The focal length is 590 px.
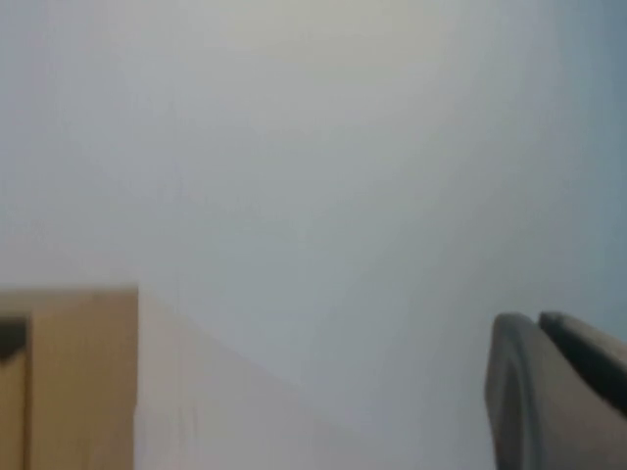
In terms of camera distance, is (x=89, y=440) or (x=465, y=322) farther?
(x=465, y=322)

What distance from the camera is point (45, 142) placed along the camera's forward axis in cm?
65.2

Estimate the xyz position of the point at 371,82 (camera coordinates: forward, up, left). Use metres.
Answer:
(0.680, 0.182, -0.076)

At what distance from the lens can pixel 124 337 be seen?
0.702 m

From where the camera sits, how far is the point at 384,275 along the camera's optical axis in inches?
27.55

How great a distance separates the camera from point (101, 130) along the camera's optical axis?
65.6 cm

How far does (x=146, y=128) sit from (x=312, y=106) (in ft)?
0.613

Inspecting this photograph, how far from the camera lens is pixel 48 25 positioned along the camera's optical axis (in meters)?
0.640

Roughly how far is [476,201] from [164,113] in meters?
0.375

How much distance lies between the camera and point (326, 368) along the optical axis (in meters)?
0.707

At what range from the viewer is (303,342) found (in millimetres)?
702

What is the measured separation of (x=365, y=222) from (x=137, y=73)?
0.999ft

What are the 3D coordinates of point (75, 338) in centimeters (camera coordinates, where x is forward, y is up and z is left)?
(55.8, -9.1, 21.5)

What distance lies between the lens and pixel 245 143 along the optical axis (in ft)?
2.204

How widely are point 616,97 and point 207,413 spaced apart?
62.1cm

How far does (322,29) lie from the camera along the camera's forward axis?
0.666m

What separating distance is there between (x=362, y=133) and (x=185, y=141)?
0.202m

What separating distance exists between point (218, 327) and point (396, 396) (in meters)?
0.228

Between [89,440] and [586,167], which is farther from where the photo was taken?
[586,167]

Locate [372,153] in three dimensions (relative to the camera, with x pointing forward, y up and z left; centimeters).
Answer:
(68.8, 10.3, -7.8)
